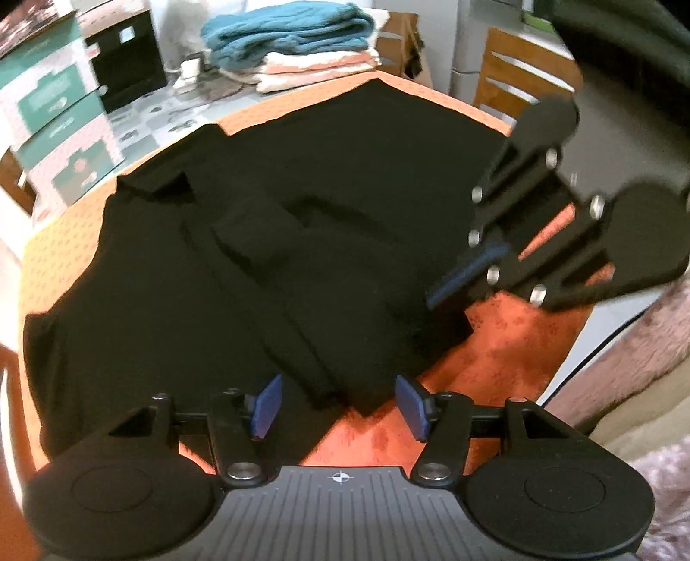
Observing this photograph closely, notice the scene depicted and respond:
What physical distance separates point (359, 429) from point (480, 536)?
17.3cm

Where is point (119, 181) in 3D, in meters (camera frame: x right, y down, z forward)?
(-0.316, -0.172, 0.363)

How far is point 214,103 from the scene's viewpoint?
0.547 m

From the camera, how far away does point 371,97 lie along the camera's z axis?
0.490 metres

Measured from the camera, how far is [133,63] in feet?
1.969

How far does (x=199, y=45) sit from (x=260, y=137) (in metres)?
0.612

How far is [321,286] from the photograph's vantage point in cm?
24.9

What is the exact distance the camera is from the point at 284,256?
0.264 m

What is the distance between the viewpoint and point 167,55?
2.346 feet

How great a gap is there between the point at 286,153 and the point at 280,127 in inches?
3.35

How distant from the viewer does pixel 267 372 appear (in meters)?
0.219

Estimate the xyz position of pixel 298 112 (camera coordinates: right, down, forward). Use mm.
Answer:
(-68, -307, 459)

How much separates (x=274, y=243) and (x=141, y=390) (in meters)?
0.166

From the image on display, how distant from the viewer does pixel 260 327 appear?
235 millimetres

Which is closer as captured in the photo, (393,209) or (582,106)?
(582,106)

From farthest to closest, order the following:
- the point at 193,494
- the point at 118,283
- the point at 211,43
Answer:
1. the point at 211,43
2. the point at 118,283
3. the point at 193,494

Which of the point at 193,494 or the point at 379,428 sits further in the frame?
the point at 379,428

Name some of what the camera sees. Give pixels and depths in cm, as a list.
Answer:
- orange patterned tablecloth (496, 371): 22.4 cm
- black garment (258, 242): 27.1 cm
